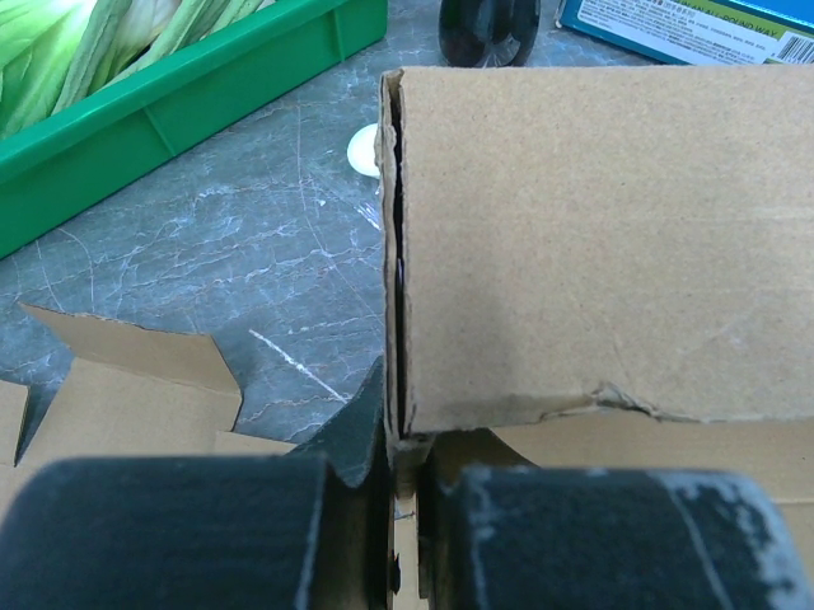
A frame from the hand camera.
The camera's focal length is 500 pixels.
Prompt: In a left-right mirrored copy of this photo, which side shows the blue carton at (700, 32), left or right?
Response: Left

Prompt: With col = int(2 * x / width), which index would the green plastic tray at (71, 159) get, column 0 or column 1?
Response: Column 0

